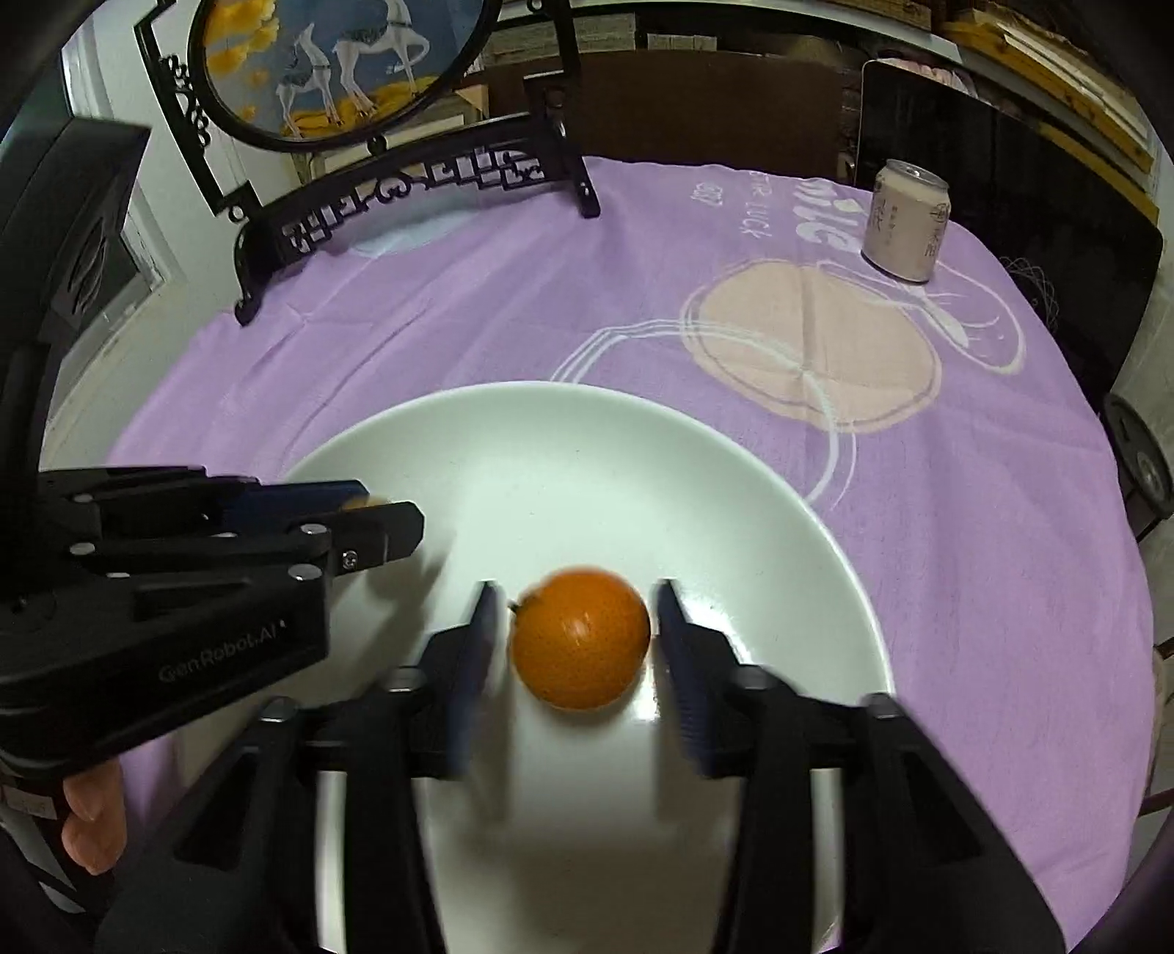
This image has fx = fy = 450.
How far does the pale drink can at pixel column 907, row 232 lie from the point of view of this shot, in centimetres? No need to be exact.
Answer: approximately 23 centimetres
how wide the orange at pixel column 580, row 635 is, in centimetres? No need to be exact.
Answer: approximately 4 centimetres
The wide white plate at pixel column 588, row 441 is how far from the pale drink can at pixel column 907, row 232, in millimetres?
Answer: approximately 293 millimetres
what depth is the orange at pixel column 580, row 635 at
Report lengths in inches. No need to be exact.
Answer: approximately 4 inches
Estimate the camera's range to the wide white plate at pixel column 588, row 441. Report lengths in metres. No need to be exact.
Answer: approximately 0.17 metres
